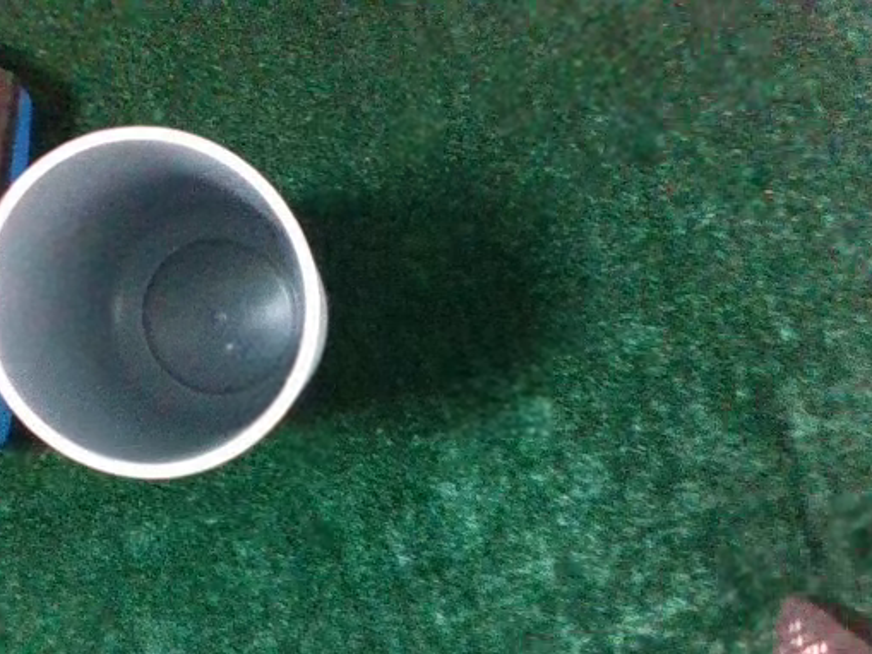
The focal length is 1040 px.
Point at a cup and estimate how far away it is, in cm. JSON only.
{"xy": [149, 300], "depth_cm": 31.8}
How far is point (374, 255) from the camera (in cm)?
31.8
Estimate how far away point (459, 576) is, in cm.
32.4
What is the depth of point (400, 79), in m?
0.315
